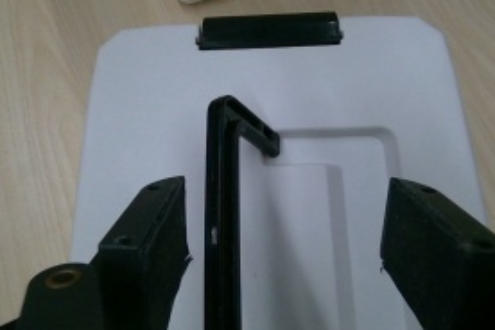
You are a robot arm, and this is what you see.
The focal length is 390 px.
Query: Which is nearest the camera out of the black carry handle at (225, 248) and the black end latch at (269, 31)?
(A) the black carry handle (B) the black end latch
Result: (A)
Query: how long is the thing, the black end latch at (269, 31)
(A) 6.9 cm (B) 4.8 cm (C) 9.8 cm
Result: (A)
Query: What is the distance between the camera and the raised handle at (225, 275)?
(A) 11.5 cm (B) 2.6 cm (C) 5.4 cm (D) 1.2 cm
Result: (A)
